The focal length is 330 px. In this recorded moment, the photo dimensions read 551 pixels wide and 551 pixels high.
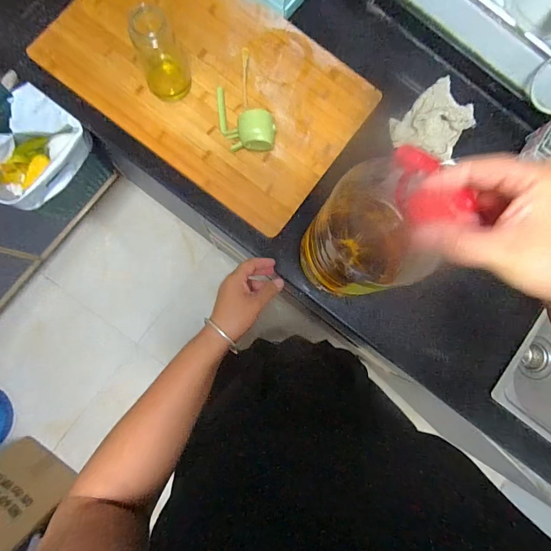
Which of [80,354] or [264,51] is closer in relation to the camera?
[264,51]

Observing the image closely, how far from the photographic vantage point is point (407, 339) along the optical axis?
0.626 m

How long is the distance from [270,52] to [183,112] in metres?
0.202

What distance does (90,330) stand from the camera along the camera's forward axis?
4.231ft

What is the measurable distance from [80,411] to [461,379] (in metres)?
1.290

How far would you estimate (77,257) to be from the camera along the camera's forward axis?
4.068 ft

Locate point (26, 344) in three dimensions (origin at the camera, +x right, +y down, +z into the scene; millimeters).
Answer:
(-941, 260, 1258)

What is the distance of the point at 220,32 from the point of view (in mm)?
624

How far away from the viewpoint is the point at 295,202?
0.612 m

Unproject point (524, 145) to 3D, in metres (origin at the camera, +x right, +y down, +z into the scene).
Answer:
(0.484, -0.252, 0.644)

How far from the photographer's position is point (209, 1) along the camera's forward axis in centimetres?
62.4

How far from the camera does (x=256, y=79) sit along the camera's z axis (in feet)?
2.026

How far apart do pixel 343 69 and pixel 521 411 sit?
0.726 metres

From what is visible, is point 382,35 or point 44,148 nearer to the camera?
point 382,35

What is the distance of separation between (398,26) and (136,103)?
540 millimetres

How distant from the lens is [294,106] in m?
0.621

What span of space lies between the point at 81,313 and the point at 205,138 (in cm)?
99.1

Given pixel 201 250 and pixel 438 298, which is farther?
pixel 201 250

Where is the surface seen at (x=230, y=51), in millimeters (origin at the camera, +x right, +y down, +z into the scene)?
(-84, -419, 621)

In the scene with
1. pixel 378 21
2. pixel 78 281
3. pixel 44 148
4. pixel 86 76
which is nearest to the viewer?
pixel 86 76

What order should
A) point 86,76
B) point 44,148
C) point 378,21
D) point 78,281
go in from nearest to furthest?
point 86,76 < point 378,21 < point 44,148 < point 78,281

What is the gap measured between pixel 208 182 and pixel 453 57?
0.536m

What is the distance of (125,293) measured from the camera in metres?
1.308
